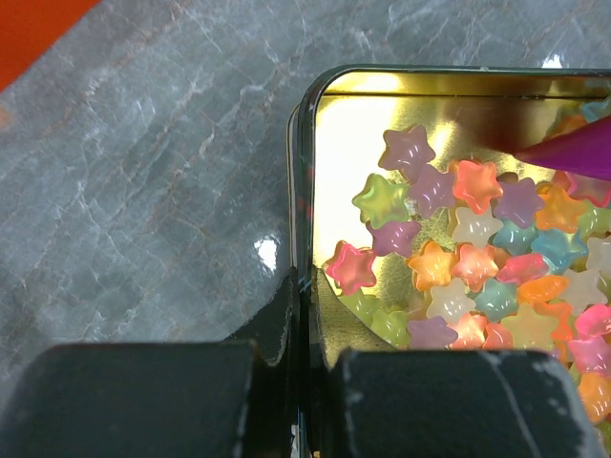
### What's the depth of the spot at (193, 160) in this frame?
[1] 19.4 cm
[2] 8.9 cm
1

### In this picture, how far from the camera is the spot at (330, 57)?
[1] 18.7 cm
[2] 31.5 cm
1

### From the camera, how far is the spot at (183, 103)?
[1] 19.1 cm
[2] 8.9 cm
1

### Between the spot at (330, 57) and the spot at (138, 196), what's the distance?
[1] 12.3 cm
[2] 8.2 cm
1

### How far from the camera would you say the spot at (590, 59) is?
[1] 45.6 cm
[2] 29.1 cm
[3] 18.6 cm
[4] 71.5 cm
3

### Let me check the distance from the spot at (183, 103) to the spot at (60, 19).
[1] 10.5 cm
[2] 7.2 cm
2

